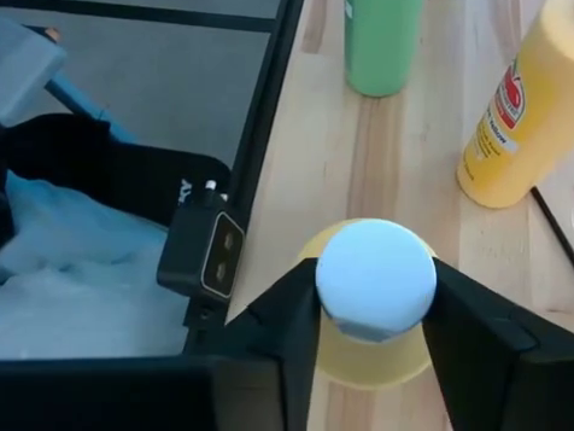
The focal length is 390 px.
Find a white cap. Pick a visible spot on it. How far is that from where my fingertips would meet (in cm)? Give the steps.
Where the fingertips would meet: pixel (378, 277), depth: about 10.9 cm
White cap: pixel (375, 269), depth: about 8.9 cm
Ahead = object depth - fingertip depth = 8.9 - 10.9 = -2.0 cm
Right of the fingertips: about -0.3 cm
Down from the fingertips: about -0.5 cm
Straight-line distance = sqrt(ahead^2 + right^2 + down^2) = sqrt((-2.0)^2 + (-0.3)^2 + (-0.5)^2) = 2.1 cm
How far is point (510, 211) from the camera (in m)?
0.27
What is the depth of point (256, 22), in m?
1.49
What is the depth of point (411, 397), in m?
0.22
